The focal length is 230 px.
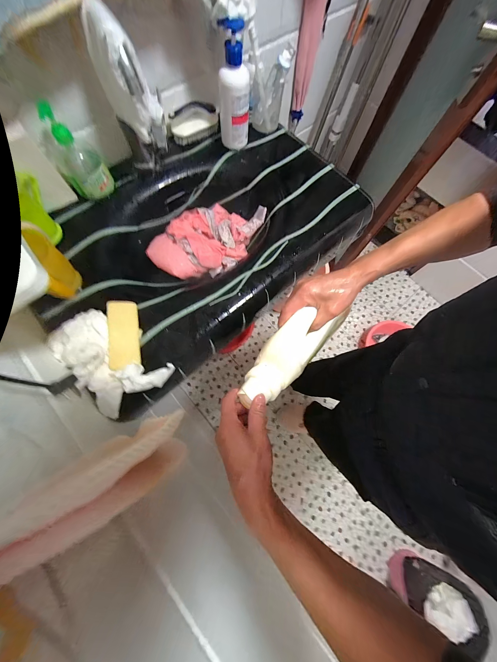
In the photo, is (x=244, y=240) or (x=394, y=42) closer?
(x=244, y=240)

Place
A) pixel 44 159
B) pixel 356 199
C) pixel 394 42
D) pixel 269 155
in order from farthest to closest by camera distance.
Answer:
pixel 394 42, pixel 269 155, pixel 356 199, pixel 44 159

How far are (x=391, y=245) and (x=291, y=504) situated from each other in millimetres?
1156

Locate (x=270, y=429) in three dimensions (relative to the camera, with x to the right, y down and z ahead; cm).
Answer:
(11.2, 49.4, 113.7)

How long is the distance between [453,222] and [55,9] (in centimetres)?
63.2

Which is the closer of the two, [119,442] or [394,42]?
[119,442]

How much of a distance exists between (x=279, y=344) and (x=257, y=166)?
57.0 cm

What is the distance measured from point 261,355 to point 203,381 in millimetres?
901

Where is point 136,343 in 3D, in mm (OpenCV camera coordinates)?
(-223, 25, 453)

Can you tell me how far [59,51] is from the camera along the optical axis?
38.9 cm

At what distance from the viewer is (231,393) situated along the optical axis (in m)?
0.354

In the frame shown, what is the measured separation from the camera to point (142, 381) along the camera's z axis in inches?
15.85

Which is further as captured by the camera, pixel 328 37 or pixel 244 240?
pixel 328 37

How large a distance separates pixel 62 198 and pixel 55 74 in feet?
0.685

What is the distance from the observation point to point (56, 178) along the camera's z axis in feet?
1.634

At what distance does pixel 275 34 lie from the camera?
603mm

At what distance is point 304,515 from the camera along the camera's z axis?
1.021 metres

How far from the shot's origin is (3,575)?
0.416 feet

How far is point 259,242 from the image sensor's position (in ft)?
1.958

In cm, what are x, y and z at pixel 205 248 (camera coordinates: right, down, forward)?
(-10.6, -20.4, 55.4)

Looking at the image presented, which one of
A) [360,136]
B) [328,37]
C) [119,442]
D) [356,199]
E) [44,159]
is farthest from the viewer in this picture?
[360,136]

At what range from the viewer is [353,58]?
0.841 meters

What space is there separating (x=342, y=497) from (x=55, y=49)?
1628mm
